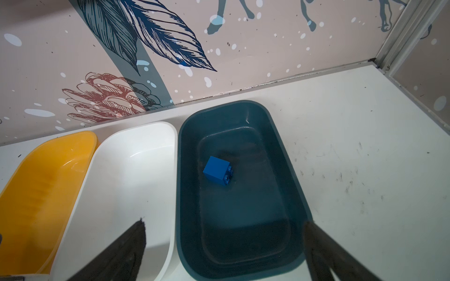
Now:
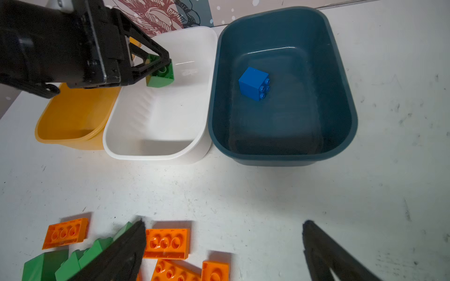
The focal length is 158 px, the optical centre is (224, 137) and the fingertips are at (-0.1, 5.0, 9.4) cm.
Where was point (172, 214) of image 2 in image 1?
out of view
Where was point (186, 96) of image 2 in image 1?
[153, 188]
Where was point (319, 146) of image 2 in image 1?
[290, 232]
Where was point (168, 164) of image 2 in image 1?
out of view
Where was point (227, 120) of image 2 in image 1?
[197, 215]
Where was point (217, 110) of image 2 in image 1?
[185, 209]
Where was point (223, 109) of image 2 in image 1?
[191, 204]
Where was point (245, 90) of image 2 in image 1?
[211, 178]
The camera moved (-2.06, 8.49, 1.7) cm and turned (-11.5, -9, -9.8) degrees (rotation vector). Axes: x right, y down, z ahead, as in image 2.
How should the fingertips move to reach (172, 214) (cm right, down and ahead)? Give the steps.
Match in image 1: out of view, so can't triangulate
Depth ~ 23.1 cm
Right of the camera ~ -7.5 cm
Down from the camera ~ 10.5 cm
From the fingertips = (right, down, depth) - fingertips = (-7.5, 10.5, 23.1) - (-0.1, 5.0, 9.4) = (-7.4, 5.5, 13.7) cm
Would closing now pinch that exact spot? no
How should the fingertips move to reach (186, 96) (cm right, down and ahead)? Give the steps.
Match in image 1: (153, 188)
Lens distortion: small, but non-square pixels can throw off triangulation
Depth ~ 31.4 cm
Right of the camera ~ -7.4 cm
Down from the camera ~ -7.8 cm
From the fingertips = (right, down, depth) - fingertips = (-7.4, -7.8, 31.4) - (-0.1, 5.0, 9.4) = (-7.3, -12.8, 22.0) cm
Would closing now pinch that exact spot? no
